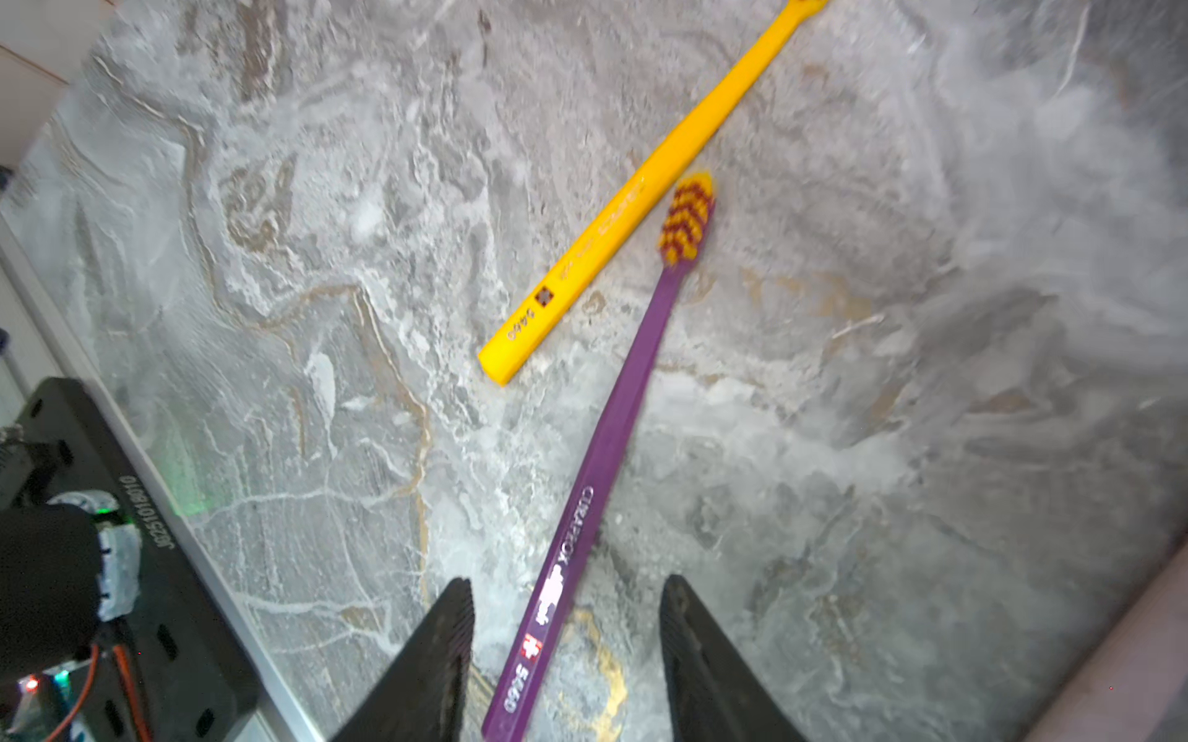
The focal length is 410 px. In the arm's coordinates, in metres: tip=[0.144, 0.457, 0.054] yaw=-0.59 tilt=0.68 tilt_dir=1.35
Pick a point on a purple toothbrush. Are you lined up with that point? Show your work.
Purple toothbrush: pixel (690, 212)
Spot straight below the gripper: (609, 554)
Gap right in the image ≈ 0.030 m
Gap up in the image ≈ 0.099 m
Image right, in the arm's axes = (cos(yaw), sin(yaw)) = (cos(-0.59), sin(-0.59)) = (0.831, -0.556)
Image up, in the arm's axes = (-sin(yaw), cos(yaw)) = (0.556, 0.831)
Move = gap right × image right + gap up × image up = 0.030 × (0.831, -0.556) + 0.099 × (0.556, 0.831) = (0.080, 0.066) m
Target = tip + move = (0.144, 0.457) + (0.080, 0.066) = (0.224, 0.523) m
Length of the move = √(0.080² + 0.066²) = 0.104 m
Lined up (within 0.02 m)? 0.104 ≥ 0.02, so no
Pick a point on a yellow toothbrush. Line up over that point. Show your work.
Yellow toothbrush: pixel (554, 295)
Spot straight below the gripper: (609, 554)
Gap right in the image ≈ -0.015 m
Gap up in the image ≈ 0.080 m
Image right, in the arm's axes = (cos(yaw), sin(yaw)) = (cos(-0.59), sin(-0.59)) = (0.831, -0.556)
Image up, in the arm's axes = (-sin(yaw), cos(yaw)) = (0.556, 0.831)
Move = gap right × image right + gap up × image up = -0.015 × (0.831, -0.556) + 0.080 × (0.556, 0.831) = (0.032, 0.075) m
Target = tip + move = (0.144, 0.457) + (0.032, 0.075) = (0.176, 0.532) m
Length of the move = √(0.032² + 0.075²) = 0.082 m
Lined up already (within 0.02 m)? 0.082 ≥ 0.02, so no
